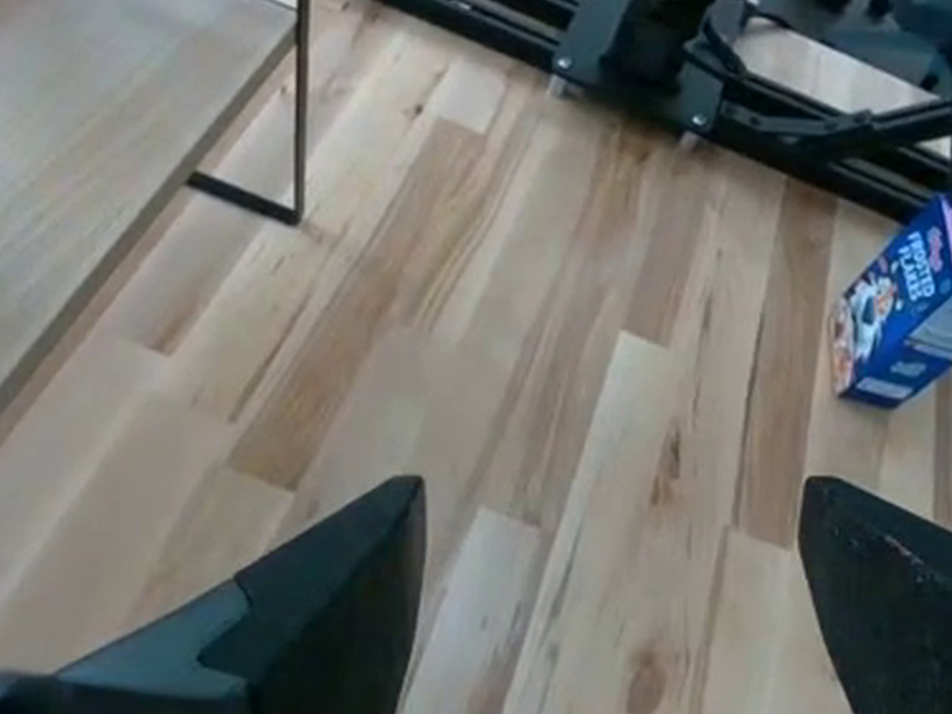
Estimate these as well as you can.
Tell me the sideways offset of the box located at (935, 294) relative to the end effector. Report lengths in centimetres. No need to be exact.
=> right: 20
I want to know how far the box located at (935, 294) is from the camera. Report lengths in centimetres. No need to be exact. Number only.
=> 45
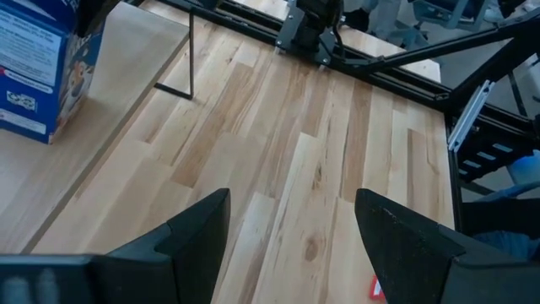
Tell me the sideways offset of the blue box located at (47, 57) relative to the end effector. Report lengths in centimetres. No need to be exact.
=> left: 16
I want to know how far the blue box is from the camera. Report lengths in centimetres. No need to be exact. Number only.
=> 18
